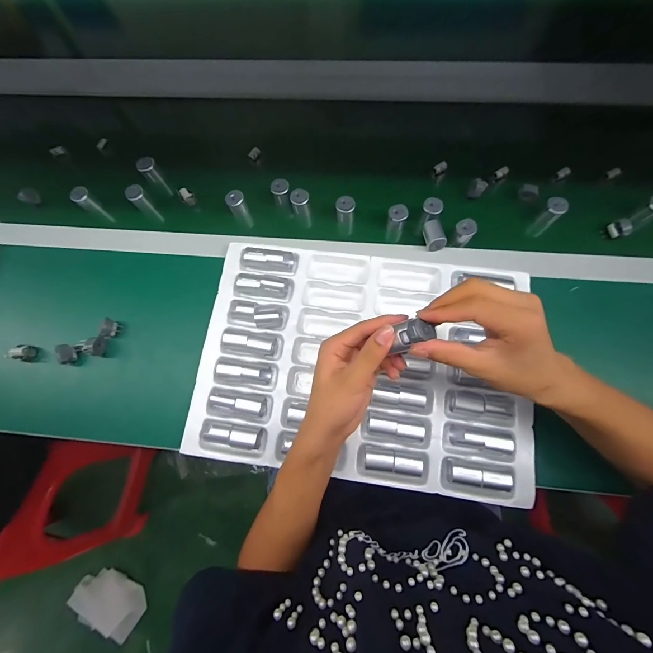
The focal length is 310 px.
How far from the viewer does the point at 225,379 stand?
0.45 metres

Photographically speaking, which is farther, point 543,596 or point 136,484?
point 136,484

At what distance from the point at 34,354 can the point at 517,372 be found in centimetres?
64.4

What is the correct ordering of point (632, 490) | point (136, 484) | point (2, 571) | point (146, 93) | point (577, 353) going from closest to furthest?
point (632, 490) → point (577, 353) → point (146, 93) → point (2, 571) → point (136, 484)

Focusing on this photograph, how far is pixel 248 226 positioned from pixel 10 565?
0.91 meters

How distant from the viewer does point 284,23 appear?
5.887ft

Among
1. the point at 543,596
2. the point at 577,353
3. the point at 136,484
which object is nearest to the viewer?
the point at 543,596

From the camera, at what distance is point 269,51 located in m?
1.88

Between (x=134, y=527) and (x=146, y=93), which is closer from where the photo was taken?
(x=146, y=93)

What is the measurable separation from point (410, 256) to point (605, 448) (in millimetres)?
340

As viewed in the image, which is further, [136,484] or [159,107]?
[136,484]

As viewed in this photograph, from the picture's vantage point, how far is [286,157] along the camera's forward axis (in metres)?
0.69

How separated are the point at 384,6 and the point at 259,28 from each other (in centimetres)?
71.7

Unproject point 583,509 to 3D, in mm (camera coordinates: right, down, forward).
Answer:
(322, 230, 395)

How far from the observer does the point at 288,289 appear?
487 mm

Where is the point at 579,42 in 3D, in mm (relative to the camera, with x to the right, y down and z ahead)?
(877, -985, 1090)

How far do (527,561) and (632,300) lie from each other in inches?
15.52

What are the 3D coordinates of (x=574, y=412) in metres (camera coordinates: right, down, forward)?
(0.234, 0.081, 0.296)

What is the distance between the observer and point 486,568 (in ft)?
1.03

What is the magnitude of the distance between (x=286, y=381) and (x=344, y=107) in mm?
574

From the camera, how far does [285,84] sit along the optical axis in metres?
0.64

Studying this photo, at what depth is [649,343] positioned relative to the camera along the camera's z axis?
1.464 ft

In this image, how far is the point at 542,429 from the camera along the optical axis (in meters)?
0.43
